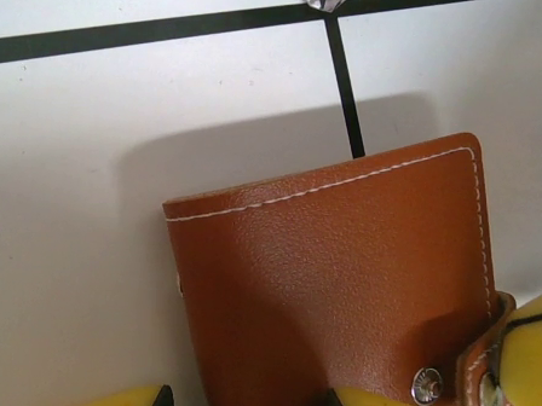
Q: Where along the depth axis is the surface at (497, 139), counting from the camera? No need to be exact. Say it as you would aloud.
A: Six inches.
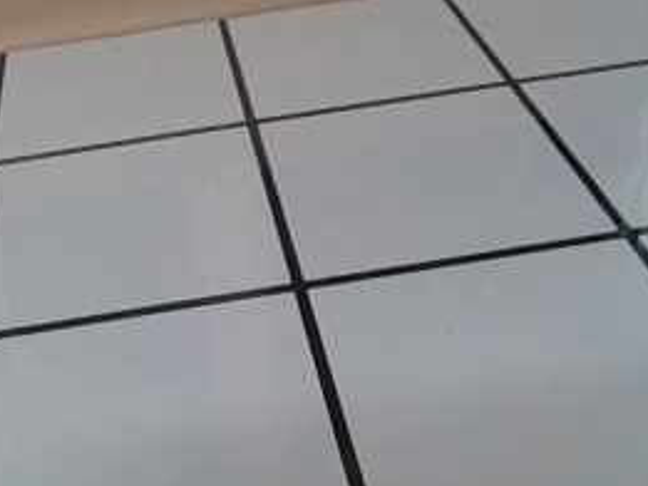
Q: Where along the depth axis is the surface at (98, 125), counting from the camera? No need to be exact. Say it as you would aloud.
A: Fifteen inches.
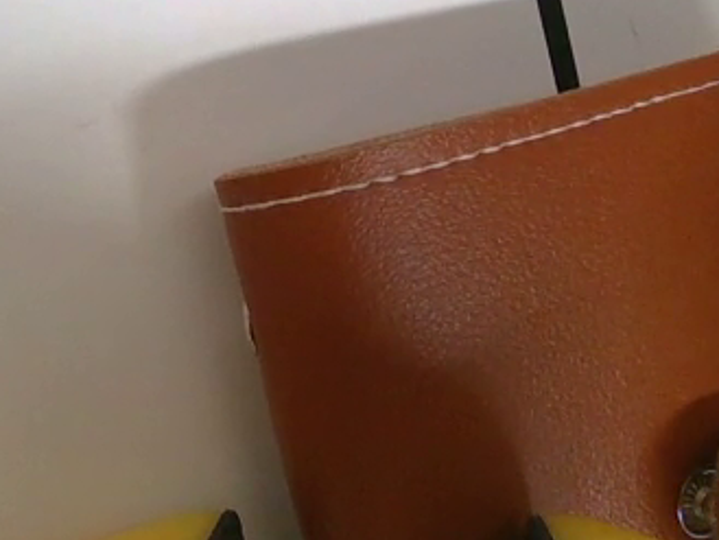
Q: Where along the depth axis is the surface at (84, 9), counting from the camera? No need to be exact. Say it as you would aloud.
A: Three inches.
